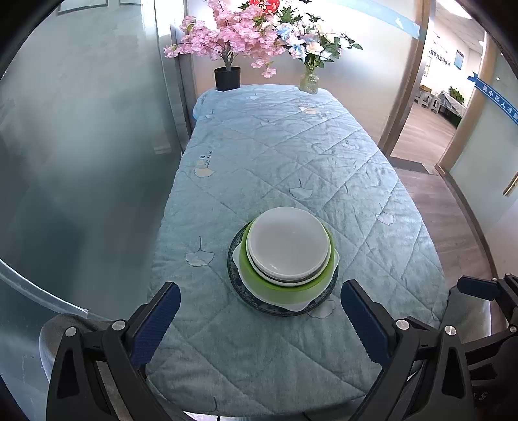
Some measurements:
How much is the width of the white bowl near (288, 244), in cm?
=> My estimate is 10.1 centimeters.
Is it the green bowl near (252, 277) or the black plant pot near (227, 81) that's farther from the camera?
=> My answer is the black plant pot.
